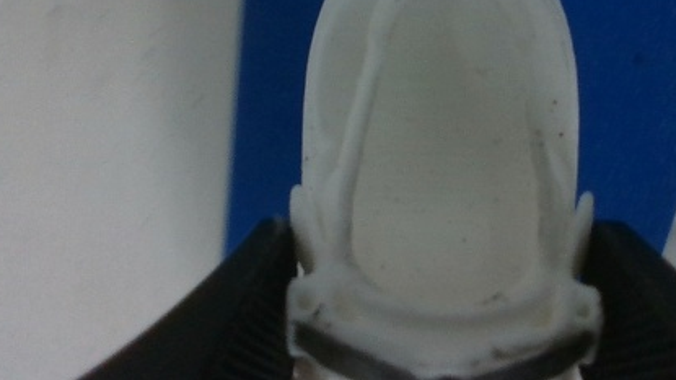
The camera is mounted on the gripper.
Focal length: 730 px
The camera sees the shoe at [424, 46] at a depth of 12.3 cm.
Aligning the fingers with the shoe, as seen in the wrist camera, takes a vertical move of 3.7 cm up.
